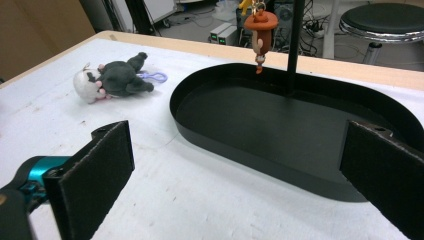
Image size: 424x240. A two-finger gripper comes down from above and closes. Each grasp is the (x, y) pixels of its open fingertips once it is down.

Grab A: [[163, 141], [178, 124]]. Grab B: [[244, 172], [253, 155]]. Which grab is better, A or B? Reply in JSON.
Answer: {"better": "B", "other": "off_balance"}

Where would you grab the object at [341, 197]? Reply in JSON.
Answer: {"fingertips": [[237, 175], [251, 149]]}

